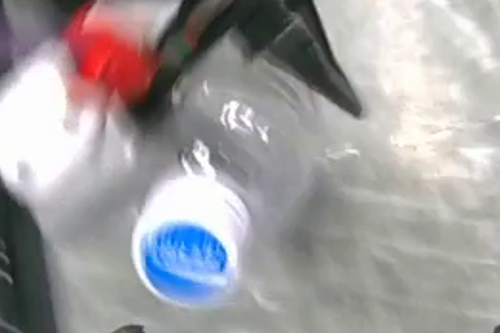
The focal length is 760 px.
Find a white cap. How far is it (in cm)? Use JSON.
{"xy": [190, 228], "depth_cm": 20.5}
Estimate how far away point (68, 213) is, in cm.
21.9
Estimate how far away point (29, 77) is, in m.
0.215
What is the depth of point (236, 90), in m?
0.257
